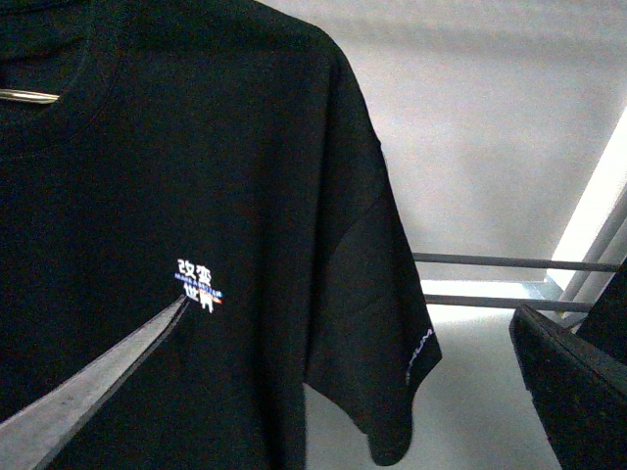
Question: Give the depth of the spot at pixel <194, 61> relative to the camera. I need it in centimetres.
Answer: ~22.4 centimeters

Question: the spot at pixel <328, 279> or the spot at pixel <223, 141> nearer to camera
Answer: the spot at pixel <223, 141>

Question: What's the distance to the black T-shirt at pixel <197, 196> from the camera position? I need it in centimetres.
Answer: ~26.4 centimeters

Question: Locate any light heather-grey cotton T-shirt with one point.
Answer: not in frame

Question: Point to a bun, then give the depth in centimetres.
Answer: bun not visible

